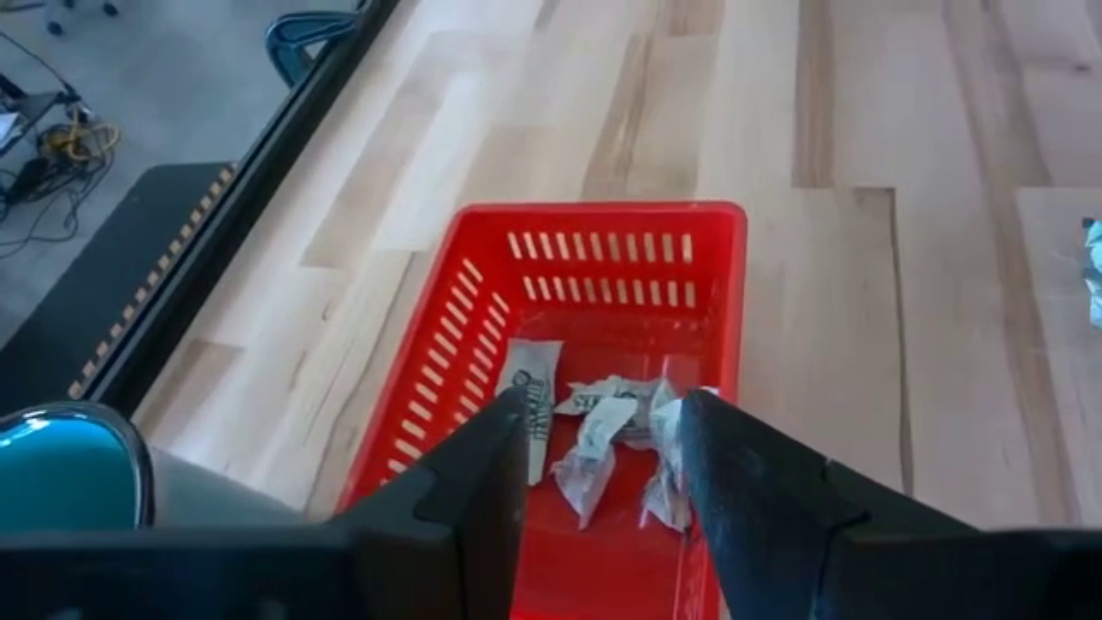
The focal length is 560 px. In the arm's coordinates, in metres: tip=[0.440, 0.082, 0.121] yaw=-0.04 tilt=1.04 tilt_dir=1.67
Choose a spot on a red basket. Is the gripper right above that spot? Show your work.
Red basket: at (610, 276)
Where the gripper would land: (660, 559)
Error right in the picture ≈ -0.006 m
Error up in the picture ≈ 0.104 m
Picture right, in the arm's axes = (cos(yaw), sin(yaw)) = (cos(-0.04), sin(-0.04)) = (0.999, -0.040)
Picture up, in the arm's axes = (-sin(yaw), cos(yaw)) = (0.040, 0.999)
Move = error right * picture right + error up * picture up = -0.006 * (0.999, -0.040) + 0.104 * (0.040, 0.999) = (-0.002, 0.104) m
New position = tip + move = (0.440, 0.082) + (-0.002, 0.104) = (0.438, 0.186) m
Distance to move = sqrt((-0.002)^2 + 0.104^2) = 0.104 m
Lined up (within 0.02 m)? 0.104 >= 0.02, so no
